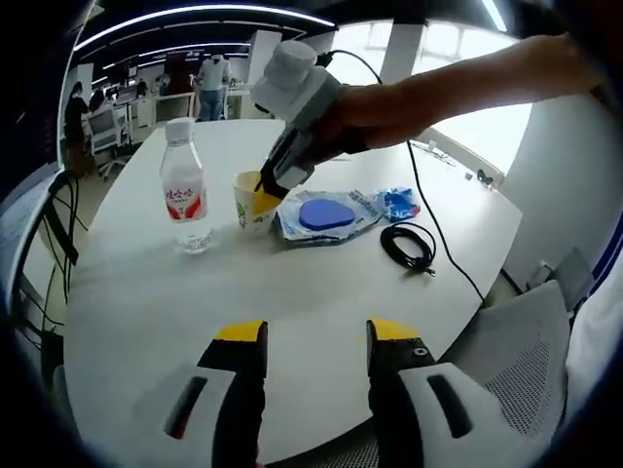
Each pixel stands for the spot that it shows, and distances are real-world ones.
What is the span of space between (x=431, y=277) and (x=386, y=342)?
277mm

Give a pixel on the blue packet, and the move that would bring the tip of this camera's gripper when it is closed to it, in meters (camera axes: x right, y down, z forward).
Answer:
(325, 214), offset (0.016, -0.081, 0.233)

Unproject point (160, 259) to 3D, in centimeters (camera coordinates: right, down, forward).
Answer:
(-21.9, 3.8, 22.2)

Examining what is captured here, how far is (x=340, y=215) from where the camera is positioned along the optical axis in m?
0.366

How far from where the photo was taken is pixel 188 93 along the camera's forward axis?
1.317 m

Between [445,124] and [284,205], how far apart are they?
9.230ft

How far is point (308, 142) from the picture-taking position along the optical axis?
0.183 meters

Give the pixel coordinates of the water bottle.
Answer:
[186, 186]

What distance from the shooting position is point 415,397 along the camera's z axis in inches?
1.78

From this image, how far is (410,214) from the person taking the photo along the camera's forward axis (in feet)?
1.470

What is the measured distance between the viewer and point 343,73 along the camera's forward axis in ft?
10.855

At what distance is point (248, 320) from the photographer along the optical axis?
199mm

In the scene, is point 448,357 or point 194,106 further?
point 194,106

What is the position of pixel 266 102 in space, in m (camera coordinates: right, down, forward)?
(-0.046, -0.116, 0.154)

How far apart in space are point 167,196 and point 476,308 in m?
0.487

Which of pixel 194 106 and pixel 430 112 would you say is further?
pixel 194 106

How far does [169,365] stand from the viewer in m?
0.133

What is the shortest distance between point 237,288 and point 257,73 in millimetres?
5714

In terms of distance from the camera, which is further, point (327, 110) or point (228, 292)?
point (228, 292)
